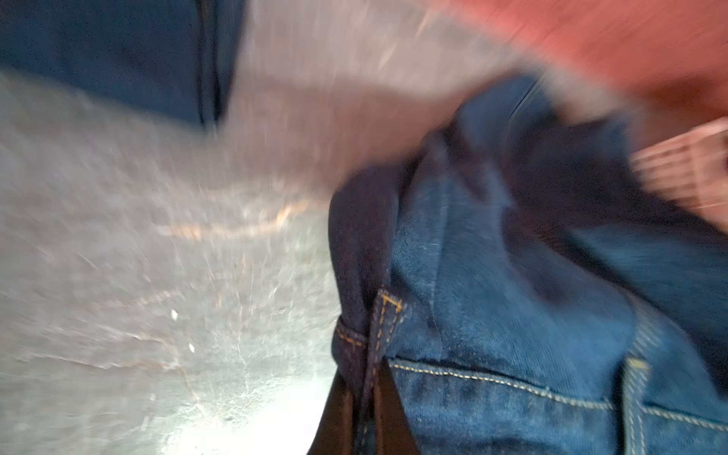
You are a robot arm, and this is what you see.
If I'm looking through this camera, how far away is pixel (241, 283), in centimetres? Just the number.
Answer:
22.4
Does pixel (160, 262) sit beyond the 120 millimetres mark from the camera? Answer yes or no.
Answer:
Yes.
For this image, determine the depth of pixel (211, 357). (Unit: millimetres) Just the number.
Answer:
213
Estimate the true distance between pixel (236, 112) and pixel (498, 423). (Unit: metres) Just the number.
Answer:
0.281
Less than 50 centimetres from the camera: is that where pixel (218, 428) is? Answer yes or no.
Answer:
Yes.
